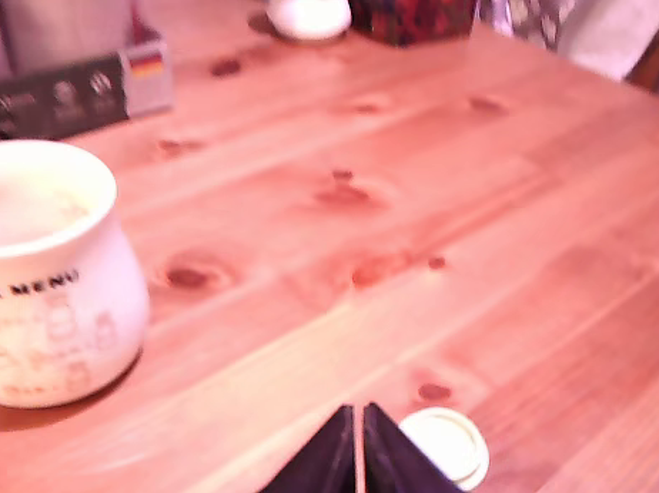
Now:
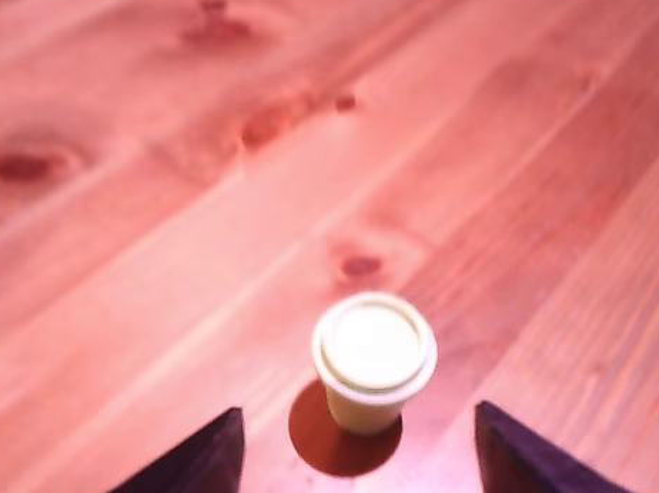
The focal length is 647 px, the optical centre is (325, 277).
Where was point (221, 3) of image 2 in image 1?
[349, 174]
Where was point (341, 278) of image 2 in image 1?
[417, 398]
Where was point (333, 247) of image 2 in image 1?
[413, 373]
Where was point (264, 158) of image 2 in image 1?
[367, 297]
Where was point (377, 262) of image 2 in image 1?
[447, 391]
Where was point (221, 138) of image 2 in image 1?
[336, 277]
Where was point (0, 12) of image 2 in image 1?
[184, 161]
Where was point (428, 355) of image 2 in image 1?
[481, 463]
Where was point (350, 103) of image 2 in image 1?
[440, 263]
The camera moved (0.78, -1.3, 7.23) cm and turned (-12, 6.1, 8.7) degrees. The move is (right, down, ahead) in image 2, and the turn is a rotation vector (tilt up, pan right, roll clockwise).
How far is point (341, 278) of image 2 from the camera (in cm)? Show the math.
In image 1: (417, 398)
Lens distortion: small
Without the rotation = (417, 398) rotated by (12, -6.1, -8.7) degrees = (353, 251)
Disparity in y = 251 - 278 = -27 px
Pixels from centre = 251 - 277 = -26 px
Depth = (focal length * move down - pixels from centre * move ahead) / disparity = (647 * (-1.3) - (-26) * 7.23) / (-27) = (-841.1 - (-187.98)) / (-27) = -653.12 / (-27) = 24.2 cm
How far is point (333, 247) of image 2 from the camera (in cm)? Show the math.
In image 1: (413, 373)
Lens distortion: small
Without the rotation = (413, 373) rotated by (12, -6.1, -8.7) degrees = (346, 228)
Disparity in y = 228 - 247 = -19 px
Pixels from centre = 228 - 277 = -49 px
Depth = (focal length * move down - pixels from centre * move ahead) / disparity = (647 * (-1.3) - (-49) * 7.23) / (-19) = (-841.1 - (-354.27)) / (-19) = -486.83 / (-19) = 25.6 cm
